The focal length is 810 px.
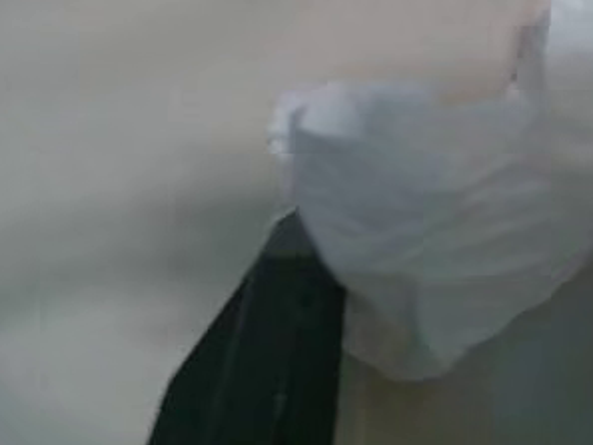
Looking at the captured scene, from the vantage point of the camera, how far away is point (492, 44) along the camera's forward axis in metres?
0.111

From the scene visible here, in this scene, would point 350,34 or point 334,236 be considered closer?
point 334,236

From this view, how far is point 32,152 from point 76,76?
1.3cm

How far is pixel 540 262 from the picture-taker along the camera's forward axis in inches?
3.77

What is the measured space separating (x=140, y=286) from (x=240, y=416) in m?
0.041

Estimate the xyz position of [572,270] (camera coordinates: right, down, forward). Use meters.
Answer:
(0.034, 0.006, 0.096)

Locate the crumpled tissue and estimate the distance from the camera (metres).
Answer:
(522, 140), 0.094 metres

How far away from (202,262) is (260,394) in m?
0.036

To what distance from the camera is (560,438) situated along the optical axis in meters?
0.095

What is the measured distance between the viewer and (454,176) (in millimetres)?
93

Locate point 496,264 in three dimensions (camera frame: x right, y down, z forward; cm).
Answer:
(2.4, 0.5, 9.5)

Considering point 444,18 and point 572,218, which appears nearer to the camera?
point 572,218

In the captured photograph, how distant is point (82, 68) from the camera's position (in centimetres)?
12.7

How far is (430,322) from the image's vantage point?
96mm

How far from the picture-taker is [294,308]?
0.270ft

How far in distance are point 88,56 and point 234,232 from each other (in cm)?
4.1

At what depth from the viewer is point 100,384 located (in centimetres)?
10.9
